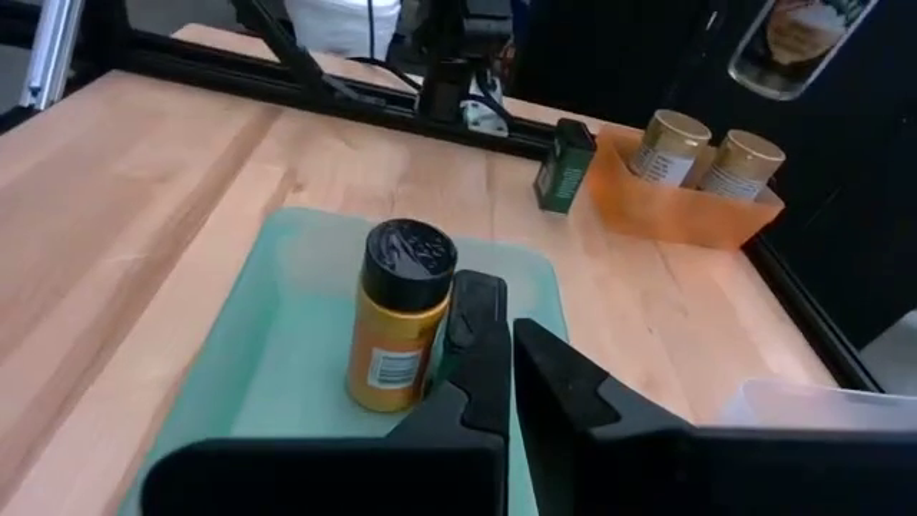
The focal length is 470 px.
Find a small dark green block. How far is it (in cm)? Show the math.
Position in the image: (559, 179)
Endpoints: (547, 210), (581, 123)
Apparent span = sqrt((581 - 547)^2 + (210 - 123)^2) = 93 px
Real span: about 9.3 cm
Distance from the camera = focal length * real span / apparent span = 470 * 9.3 / 93 = 47.0 cm
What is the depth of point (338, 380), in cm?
28.4
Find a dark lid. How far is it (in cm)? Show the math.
Position in the image: (411, 255)
Endpoints: (365, 260), (453, 272)
Apparent span = sqrt((453 - 365)^2 + (272 - 260)^2) = 89 px
Real span: about 4.1 cm
Distance from the camera = focal length * real span / apparent span = 470 * 4.1 / 89 = 21.7 cm
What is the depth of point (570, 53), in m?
1.215
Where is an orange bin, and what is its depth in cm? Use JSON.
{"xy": [669, 214], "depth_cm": 47.0}
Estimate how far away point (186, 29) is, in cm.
60.4
